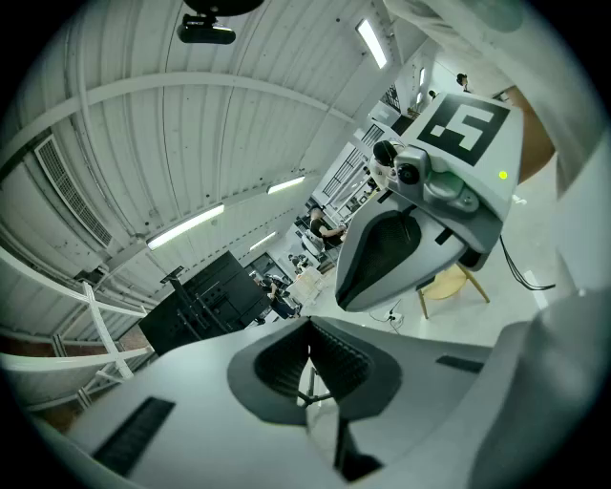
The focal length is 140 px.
- Looking at this photo, what's the depth of the screen near (204,303)?
- about 978 mm
- What's the distance to point (363,265) from the camera position?
- about 121 mm
- Tell me the distance between point (363,265) and point (190,292).
- about 1426 mm
- Could you tell me how far apart point (252,312) and the screen near (204,303) really are?
- about 411 mm
- Is point (389,329) less than 800 mm out from the lens?
- no
